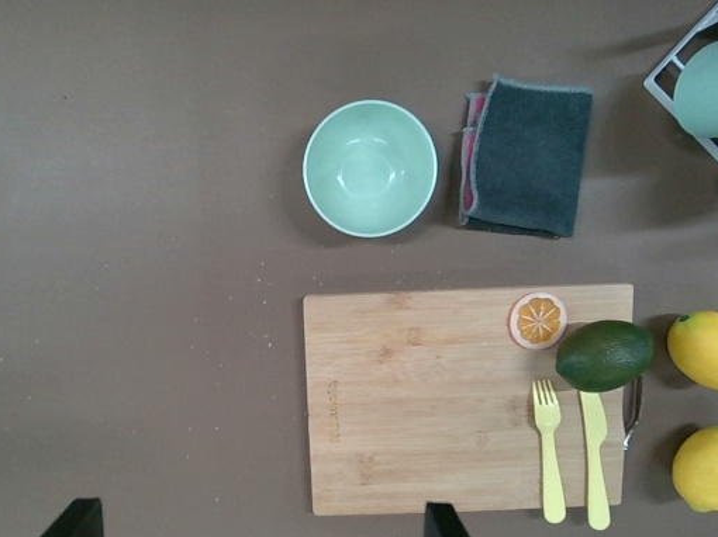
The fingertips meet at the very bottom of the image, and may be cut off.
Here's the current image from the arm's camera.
Operator: left or right of the gripper, the green bowl at (x=368, y=166)?
Robot: right
Operator: Which vertical way does the arm shift, in its camera's picture, to aim straight at the green bowl at (x=368, y=166)?
Robot: up
Operator: If the gripper were to line up with the cutting board at (x=442, y=399), would it shift left or right?
Robot: right
